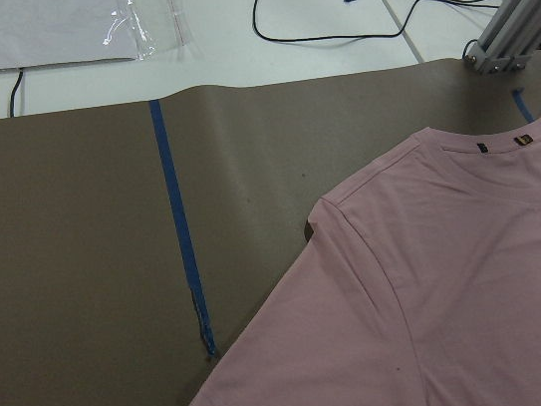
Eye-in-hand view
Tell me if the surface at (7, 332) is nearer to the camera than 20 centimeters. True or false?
false
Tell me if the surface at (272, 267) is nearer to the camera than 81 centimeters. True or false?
true
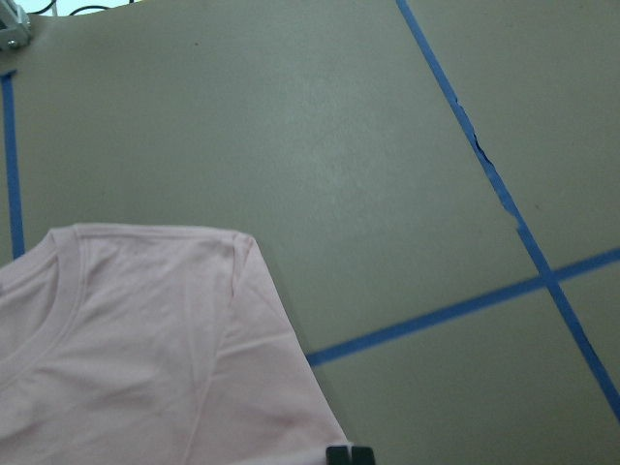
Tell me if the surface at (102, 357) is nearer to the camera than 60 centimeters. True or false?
true
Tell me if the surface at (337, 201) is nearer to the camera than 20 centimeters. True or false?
false
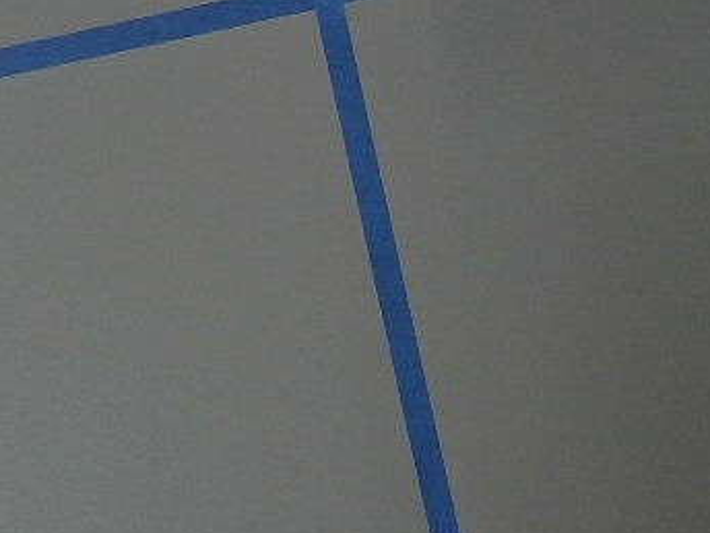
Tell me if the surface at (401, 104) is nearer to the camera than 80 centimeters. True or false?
true
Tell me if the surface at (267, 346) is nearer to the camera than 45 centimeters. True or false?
true
